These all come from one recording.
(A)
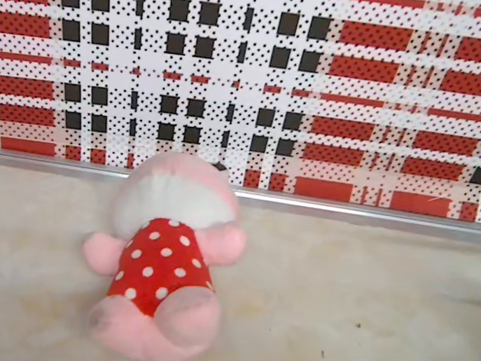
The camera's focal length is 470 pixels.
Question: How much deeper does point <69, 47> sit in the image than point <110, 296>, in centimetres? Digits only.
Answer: 15.9

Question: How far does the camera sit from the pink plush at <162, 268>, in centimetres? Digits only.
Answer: 33.2

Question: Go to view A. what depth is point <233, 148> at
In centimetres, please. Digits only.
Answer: 56.5

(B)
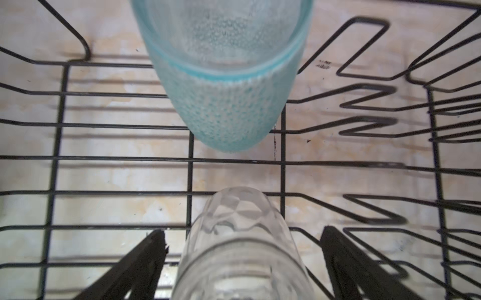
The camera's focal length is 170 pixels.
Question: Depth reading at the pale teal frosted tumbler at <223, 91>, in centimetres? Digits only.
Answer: 5.1

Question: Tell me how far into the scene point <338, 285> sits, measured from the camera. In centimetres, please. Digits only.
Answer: 8.5

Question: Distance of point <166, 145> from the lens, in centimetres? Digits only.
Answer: 16.2

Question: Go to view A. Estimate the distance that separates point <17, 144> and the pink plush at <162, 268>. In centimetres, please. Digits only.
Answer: 31.5

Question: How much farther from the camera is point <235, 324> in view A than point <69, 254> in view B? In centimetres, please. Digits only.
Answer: 24.2

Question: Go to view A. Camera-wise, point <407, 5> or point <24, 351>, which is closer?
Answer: point <24, 351>

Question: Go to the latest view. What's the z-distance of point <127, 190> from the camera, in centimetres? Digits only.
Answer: 15.7

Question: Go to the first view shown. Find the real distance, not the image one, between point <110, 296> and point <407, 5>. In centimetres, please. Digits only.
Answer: 37.3

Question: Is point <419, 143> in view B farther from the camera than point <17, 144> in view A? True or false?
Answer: false

